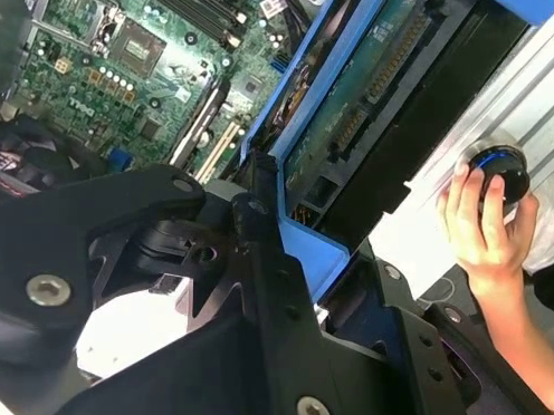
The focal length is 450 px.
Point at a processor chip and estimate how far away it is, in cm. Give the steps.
Pixel: (137, 47)
Edge pixels: (118, 37), (156, 61)
Span in pixels = √((156 - 118)² + (61 - 37)²) = 45 px
Physical span ≈ 4.1 cm
Distance = focal length · physical span / span in pixels = 450 · 4.1 / 45 = 41.0 cm
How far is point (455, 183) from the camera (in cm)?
47.6
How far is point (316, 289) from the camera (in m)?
0.125
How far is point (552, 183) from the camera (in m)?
0.753
